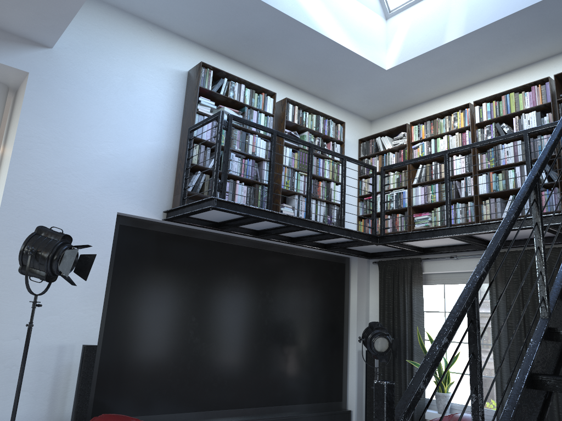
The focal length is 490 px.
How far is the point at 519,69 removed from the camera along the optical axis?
5.68 metres

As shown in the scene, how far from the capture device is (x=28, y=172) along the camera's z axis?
4211 mm

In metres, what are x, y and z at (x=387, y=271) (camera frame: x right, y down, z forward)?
(1.41, 1.06, 6.41)

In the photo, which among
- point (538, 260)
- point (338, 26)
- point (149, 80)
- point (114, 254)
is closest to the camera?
point (538, 260)

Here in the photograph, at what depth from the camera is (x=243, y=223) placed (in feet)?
16.2

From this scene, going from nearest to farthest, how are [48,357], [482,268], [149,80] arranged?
[482,268], [48,357], [149,80]

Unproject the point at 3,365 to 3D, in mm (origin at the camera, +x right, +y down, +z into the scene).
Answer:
(-2198, 1387, 3853)

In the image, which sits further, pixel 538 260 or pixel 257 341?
pixel 257 341

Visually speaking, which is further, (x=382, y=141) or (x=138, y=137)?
(x=382, y=141)

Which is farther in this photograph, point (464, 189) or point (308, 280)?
point (308, 280)

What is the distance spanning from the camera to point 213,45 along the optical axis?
560 centimetres

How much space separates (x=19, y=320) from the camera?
398 cm

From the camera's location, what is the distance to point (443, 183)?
5.85 meters

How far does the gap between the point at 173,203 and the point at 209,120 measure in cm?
99

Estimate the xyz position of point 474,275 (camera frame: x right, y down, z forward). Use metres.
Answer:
(0.67, 0.29, 1.69)

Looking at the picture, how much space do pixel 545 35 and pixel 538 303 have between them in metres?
2.76

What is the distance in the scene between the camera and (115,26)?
4.96m

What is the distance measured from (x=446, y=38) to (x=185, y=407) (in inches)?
187

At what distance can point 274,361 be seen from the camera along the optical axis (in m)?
5.65

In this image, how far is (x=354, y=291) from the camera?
660 cm

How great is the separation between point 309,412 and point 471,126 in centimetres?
391

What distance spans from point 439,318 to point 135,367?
141 inches

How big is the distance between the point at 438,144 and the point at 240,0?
2959mm
